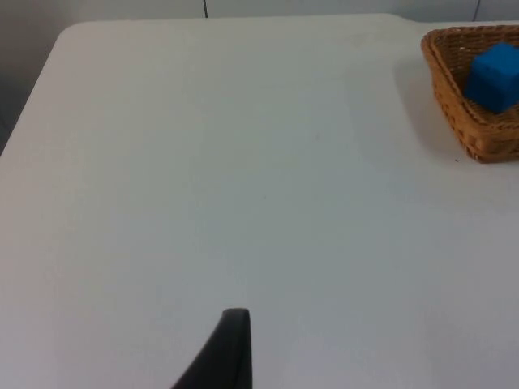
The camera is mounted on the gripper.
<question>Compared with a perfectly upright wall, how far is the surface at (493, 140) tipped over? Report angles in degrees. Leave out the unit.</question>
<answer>22</answer>
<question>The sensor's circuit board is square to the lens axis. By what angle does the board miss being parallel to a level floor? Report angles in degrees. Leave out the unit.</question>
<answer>42</answer>
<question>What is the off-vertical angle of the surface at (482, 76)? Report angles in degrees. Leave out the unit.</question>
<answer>1</answer>
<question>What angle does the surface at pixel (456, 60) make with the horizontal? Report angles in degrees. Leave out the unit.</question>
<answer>69</answer>
